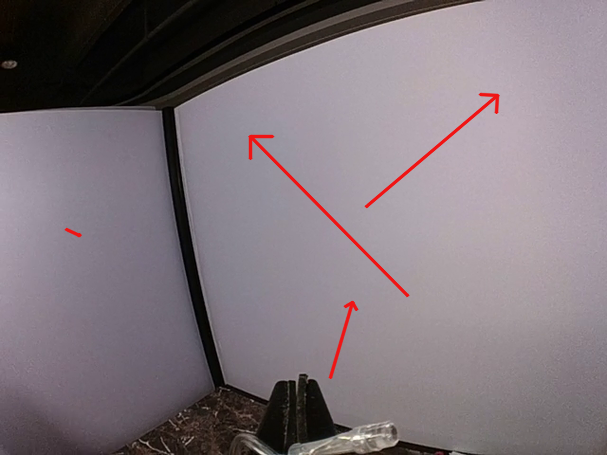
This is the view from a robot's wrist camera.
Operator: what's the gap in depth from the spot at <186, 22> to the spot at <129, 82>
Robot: approx. 660 mm
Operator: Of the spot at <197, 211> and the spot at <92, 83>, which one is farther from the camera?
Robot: the spot at <92, 83>
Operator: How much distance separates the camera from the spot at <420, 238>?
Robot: approx. 579 mm
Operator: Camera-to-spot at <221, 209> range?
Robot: approx. 878 mm
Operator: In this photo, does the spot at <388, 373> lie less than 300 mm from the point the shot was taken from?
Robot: no
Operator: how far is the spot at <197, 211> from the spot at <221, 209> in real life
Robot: approx. 112 mm
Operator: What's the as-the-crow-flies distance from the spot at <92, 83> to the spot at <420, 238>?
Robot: approx. 3935 mm
